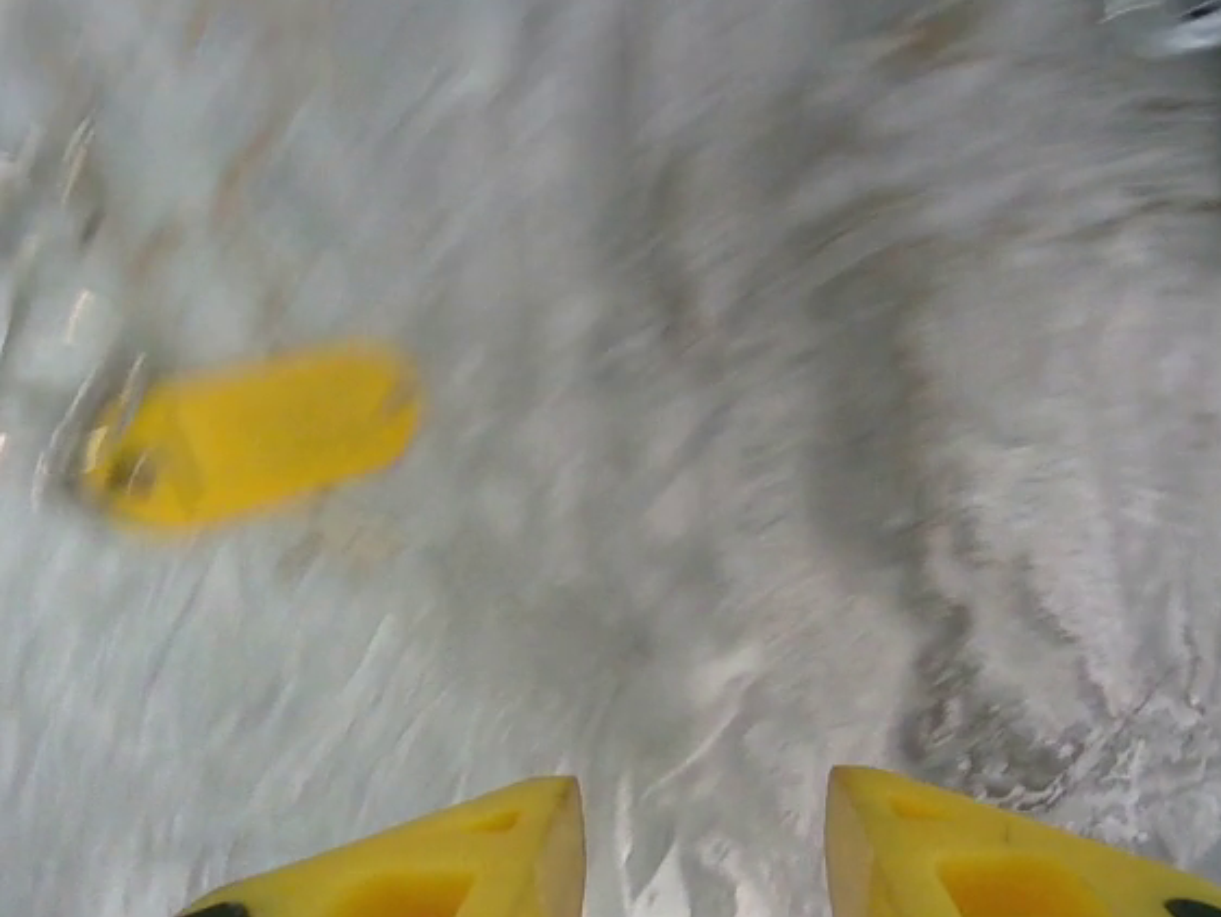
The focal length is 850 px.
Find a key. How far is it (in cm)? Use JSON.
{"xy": [250, 431], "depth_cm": 13.3}
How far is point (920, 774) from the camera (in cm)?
25.6
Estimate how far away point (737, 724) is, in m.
0.210
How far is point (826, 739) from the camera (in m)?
0.229
